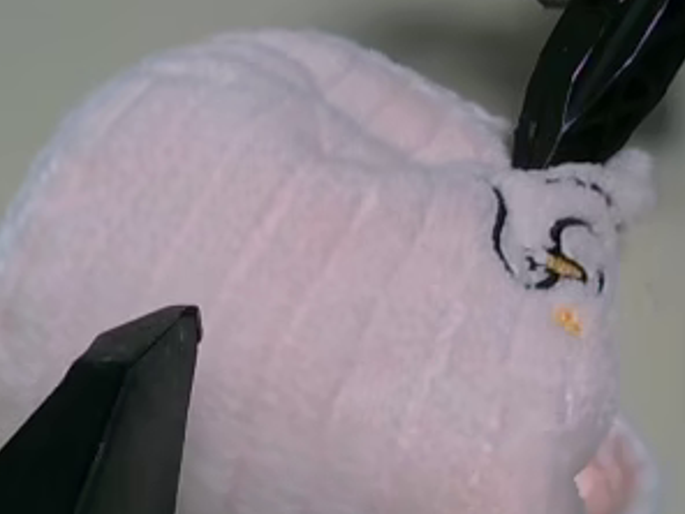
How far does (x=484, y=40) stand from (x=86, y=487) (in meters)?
0.293

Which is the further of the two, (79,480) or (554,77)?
(554,77)

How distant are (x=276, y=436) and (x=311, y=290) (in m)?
0.028

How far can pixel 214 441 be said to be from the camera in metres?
0.172

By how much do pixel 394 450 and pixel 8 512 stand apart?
0.093 m

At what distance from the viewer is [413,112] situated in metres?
0.240

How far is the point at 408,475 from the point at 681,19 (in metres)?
0.156

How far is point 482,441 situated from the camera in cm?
16.2

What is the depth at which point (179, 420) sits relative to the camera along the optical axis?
0.116 m

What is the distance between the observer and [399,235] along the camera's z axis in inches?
7.30

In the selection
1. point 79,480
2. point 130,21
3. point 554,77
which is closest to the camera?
point 79,480

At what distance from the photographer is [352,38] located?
1.139 feet

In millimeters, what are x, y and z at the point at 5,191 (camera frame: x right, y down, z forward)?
(-104, -20, 287)

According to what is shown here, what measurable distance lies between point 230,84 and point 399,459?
9.5 centimetres

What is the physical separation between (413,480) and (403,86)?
12.0 centimetres

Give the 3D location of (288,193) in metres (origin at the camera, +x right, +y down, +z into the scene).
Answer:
(-0.011, -0.013, 0.190)

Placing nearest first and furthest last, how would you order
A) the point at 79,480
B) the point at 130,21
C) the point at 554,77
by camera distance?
1. the point at 79,480
2. the point at 554,77
3. the point at 130,21

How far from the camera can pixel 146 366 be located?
0.341ft

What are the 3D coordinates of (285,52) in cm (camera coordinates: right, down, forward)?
(-1.4, -5.2, 23.3)

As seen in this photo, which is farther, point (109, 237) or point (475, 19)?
point (475, 19)

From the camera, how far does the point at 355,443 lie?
0.166 m

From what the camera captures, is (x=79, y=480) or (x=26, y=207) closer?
(x=79, y=480)

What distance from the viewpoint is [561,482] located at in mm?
163
